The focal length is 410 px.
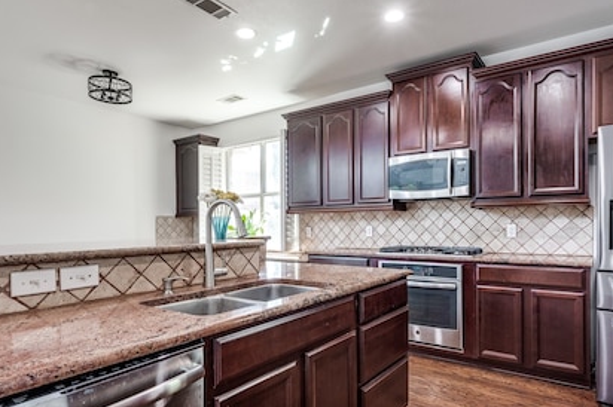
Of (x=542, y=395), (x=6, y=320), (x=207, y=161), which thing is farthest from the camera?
(x=207, y=161)

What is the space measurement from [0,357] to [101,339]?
21cm

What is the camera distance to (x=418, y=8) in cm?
281

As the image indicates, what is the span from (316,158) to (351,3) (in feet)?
6.06

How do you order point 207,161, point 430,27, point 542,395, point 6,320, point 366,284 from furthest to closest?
1. point 207,161
2. point 430,27
3. point 542,395
4. point 366,284
5. point 6,320

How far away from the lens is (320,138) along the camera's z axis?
4378 millimetres

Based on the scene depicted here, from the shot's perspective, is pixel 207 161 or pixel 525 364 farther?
pixel 207 161

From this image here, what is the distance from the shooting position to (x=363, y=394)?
1.87 meters

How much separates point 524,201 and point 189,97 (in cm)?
365

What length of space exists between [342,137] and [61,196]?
3.30 meters

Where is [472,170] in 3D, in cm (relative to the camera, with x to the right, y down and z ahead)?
(139, -27, 336)

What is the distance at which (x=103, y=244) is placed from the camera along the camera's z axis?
79.8 inches

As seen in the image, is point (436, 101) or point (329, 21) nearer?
point (329, 21)

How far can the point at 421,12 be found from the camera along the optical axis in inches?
113

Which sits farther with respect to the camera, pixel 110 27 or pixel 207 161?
pixel 207 161

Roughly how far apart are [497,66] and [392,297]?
217cm

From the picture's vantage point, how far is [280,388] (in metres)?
1.40

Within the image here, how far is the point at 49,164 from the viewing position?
4.74 metres

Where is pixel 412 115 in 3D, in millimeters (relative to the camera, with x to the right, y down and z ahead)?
(968, -788, 3700)

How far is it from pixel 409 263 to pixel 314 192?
4.67 ft

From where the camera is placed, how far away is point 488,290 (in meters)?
3.04

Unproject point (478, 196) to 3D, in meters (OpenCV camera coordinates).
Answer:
(1.42, -0.05, 3.32)

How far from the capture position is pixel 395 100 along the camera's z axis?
3.84 m
